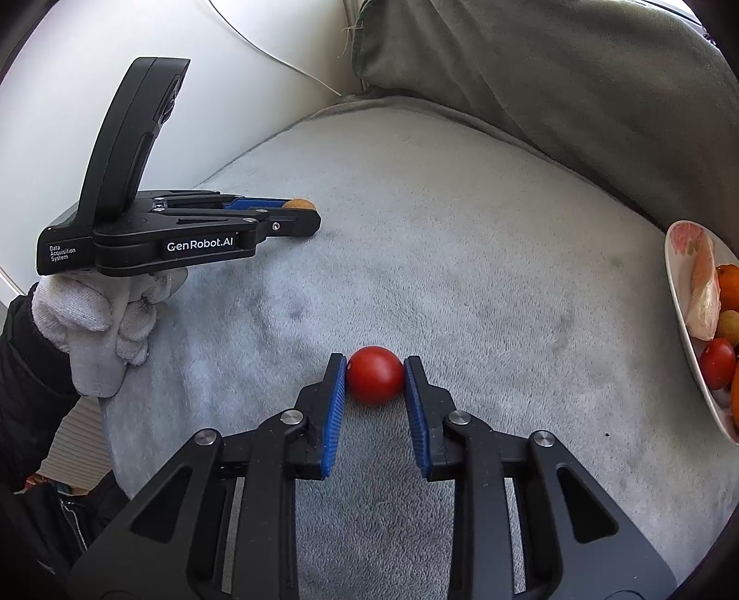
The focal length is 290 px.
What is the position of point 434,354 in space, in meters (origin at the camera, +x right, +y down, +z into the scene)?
(0.030, 0.030, 0.132)

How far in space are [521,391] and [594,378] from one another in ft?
0.144

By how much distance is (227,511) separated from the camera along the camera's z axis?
0.052 metres

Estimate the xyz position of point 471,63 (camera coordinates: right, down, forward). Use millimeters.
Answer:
(100, -230, 204)

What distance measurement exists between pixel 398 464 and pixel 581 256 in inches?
6.46

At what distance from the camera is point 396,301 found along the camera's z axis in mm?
153

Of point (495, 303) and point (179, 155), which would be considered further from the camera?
point (179, 155)

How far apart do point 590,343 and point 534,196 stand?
124 mm

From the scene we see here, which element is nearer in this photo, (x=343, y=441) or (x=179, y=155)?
(x=343, y=441)

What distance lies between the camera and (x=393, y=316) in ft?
0.486

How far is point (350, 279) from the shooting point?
0.546ft

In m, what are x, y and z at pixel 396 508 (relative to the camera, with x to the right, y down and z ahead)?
(0.010, 0.089, 0.091)

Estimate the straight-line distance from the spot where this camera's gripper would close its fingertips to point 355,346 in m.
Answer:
0.017

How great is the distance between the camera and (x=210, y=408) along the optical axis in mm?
127

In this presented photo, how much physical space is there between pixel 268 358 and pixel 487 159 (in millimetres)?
235

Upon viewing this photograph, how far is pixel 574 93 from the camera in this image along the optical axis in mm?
144

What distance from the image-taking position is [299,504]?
9.6 cm

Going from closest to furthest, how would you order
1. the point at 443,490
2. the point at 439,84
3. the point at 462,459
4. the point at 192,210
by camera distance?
1. the point at 462,459
2. the point at 443,490
3. the point at 192,210
4. the point at 439,84

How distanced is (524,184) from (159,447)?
12.49 inches

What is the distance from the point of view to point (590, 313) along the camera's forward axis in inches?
4.99

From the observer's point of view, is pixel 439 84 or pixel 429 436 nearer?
pixel 429 436

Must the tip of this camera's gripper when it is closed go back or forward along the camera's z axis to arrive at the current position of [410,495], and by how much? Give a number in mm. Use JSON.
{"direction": "back", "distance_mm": 35}

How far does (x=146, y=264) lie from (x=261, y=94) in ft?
1.048

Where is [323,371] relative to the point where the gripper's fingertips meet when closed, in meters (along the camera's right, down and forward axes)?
(-0.025, 0.002, 0.004)

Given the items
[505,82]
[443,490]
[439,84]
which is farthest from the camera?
[439,84]

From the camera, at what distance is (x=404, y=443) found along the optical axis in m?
0.108

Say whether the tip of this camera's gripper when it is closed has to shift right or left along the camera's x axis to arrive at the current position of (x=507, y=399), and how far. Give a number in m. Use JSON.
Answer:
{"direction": "right", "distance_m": 0.061}
